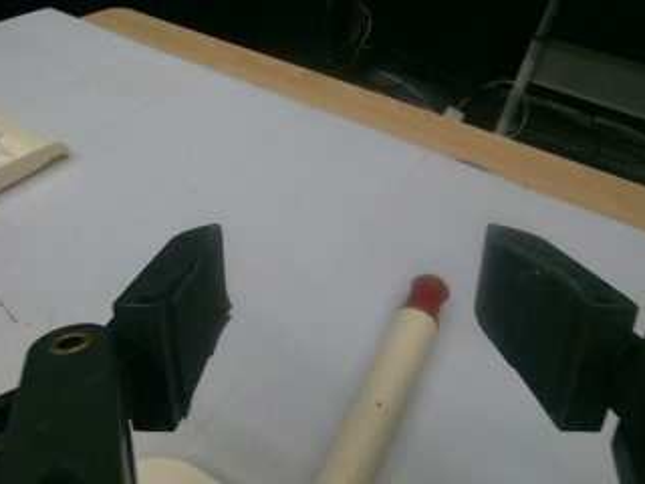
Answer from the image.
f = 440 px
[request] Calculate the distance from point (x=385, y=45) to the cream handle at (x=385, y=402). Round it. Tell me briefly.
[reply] Approximately 188 centimetres.
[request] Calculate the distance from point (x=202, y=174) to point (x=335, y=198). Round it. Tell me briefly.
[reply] Approximately 10 centimetres.
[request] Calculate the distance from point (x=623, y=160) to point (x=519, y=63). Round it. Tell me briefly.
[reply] Approximately 53 centimetres.
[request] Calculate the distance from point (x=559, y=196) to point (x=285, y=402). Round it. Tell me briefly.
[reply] Approximately 28 centimetres.
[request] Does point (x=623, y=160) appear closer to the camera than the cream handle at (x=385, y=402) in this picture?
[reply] No
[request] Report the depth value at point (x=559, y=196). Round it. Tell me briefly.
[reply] 36 centimetres or so.
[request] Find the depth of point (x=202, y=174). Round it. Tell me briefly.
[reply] 33 centimetres from the camera.
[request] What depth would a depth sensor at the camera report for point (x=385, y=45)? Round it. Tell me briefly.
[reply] It's 183 centimetres away.
